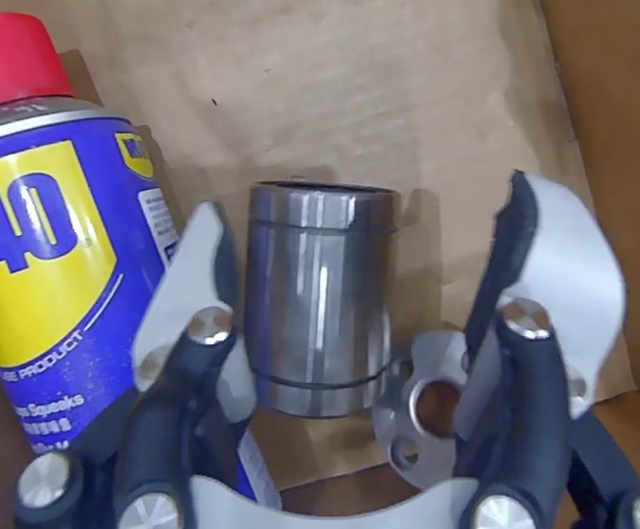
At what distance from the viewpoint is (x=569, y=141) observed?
0.173 m

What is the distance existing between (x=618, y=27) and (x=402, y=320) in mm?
128

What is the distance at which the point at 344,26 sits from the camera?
16.6 cm

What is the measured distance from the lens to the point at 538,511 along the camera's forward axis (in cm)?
6.2

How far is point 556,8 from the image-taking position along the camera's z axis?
153 mm

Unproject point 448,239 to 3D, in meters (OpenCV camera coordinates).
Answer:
(0.050, -0.009, 0.184)

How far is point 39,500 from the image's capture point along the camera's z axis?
3.00 inches

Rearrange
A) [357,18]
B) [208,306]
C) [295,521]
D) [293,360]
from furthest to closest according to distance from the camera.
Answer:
[357,18]
[293,360]
[208,306]
[295,521]

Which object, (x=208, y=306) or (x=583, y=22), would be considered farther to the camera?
(x=583, y=22)

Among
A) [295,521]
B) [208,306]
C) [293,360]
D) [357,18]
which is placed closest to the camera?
[295,521]

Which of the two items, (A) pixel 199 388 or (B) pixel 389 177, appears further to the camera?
(B) pixel 389 177

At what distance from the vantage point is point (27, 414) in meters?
0.142

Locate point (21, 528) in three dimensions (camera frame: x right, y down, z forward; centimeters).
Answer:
(-4.5, 4.0, 7.5)

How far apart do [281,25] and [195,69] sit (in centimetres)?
3.7

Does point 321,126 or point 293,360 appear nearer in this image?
point 293,360

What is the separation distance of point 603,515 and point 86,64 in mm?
204

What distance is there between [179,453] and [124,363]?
74mm

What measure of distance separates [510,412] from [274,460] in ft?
0.518

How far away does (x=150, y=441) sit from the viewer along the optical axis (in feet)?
0.246

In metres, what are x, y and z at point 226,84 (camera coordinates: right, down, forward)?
(-0.037, -0.068, 0.174)

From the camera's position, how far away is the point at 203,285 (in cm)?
9.9

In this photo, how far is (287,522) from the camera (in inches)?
2.54

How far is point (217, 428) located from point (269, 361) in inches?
1.91
